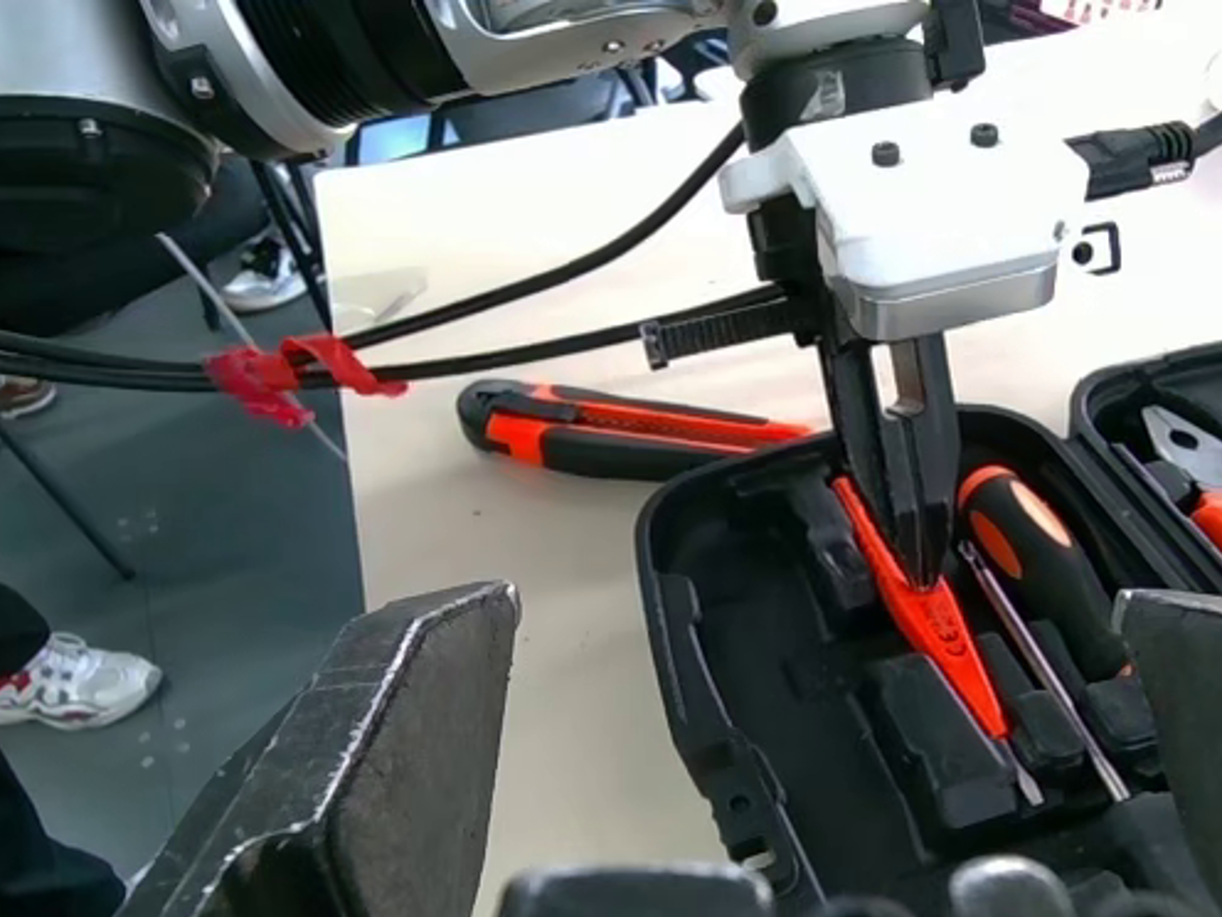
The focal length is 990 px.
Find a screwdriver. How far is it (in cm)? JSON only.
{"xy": [1031, 548], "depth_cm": 28.3}
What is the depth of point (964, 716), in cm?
24.6
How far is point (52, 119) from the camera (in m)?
0.220
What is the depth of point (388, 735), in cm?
6.7
